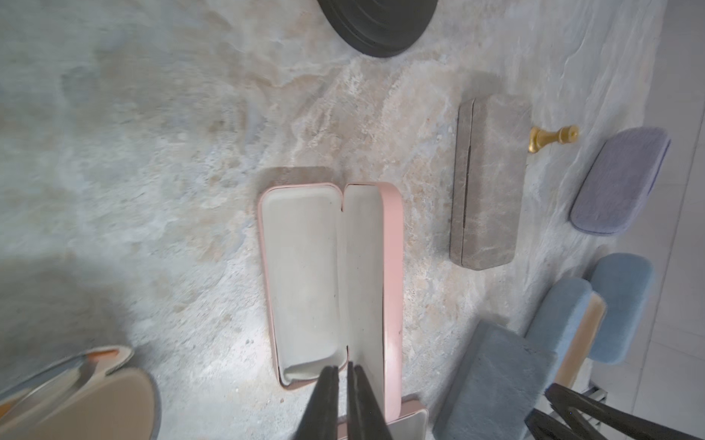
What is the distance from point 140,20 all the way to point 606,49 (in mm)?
516

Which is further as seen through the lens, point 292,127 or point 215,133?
point 292,127

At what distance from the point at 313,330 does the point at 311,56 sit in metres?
0.210

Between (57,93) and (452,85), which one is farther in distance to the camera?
(452,85)

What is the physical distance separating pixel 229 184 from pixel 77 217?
0.087 metres

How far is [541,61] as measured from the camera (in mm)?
304

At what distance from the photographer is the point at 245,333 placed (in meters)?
0.198

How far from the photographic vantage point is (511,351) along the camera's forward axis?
0.289m

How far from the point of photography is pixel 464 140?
0.256 meters

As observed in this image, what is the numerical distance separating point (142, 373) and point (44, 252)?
0.091 m

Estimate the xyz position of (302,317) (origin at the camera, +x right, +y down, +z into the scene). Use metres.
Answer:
(-0.045, 0.081, 0.217)

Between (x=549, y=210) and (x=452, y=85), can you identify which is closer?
(x=452, y=85)

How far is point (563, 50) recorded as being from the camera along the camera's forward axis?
1.047ft

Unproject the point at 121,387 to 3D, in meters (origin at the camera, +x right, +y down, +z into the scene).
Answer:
(-0.145, 0.098, 0.147)

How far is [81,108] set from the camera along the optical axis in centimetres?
14.1

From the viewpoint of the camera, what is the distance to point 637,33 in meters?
0.386

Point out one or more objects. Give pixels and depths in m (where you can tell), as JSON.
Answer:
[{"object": "closed brown case", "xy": [489, 181], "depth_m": 0.249}, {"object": "lilac case", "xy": [620, 179], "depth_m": 0.349}, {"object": "pink glasses case", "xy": [301, 268]}, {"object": "wall", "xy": [688, 72]}, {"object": "stone-patterned bench", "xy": [148, 169], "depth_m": 0.158}, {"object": "gold pawn", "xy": [553, 138], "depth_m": 0.299}]

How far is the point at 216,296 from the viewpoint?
0.185 meters
